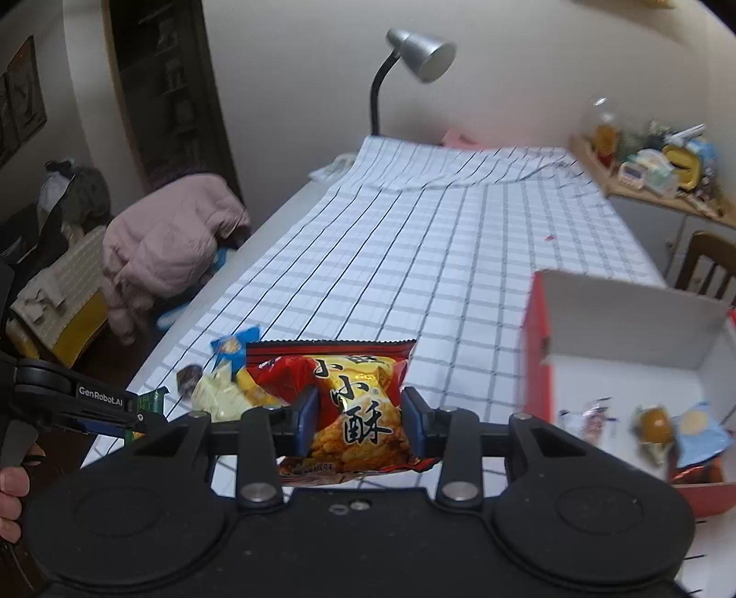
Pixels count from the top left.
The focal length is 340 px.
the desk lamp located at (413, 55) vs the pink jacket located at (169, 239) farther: The pink jacket
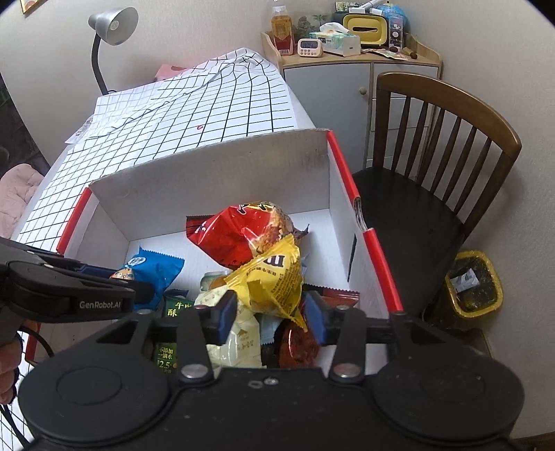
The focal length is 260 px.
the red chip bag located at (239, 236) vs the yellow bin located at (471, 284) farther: The yellow bin
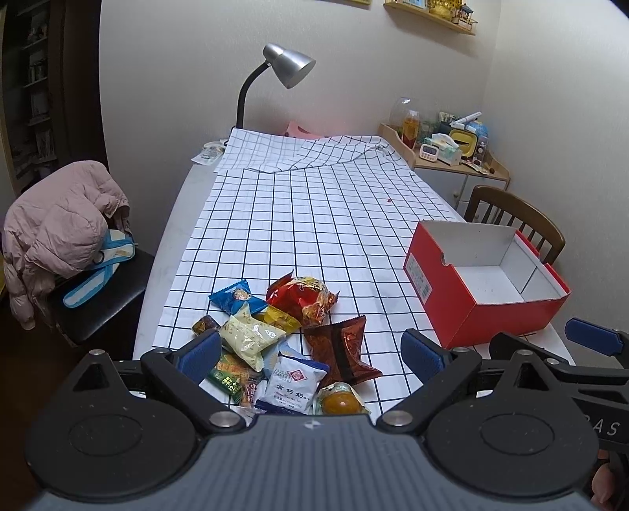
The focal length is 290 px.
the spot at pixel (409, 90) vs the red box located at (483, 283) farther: The spot at pixel (409, 90)
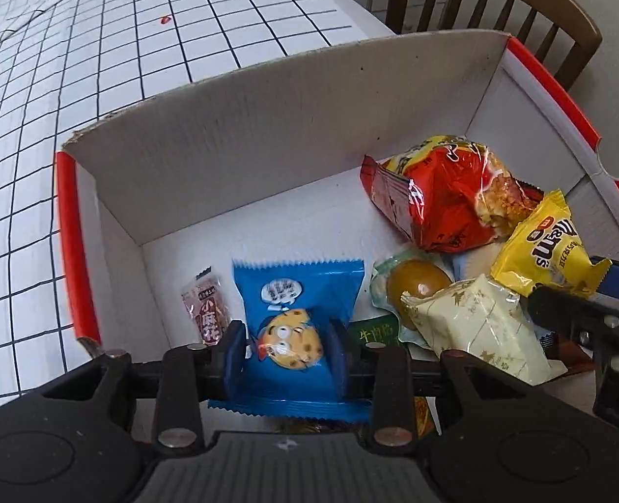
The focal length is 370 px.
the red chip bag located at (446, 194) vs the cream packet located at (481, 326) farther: The red chip bag
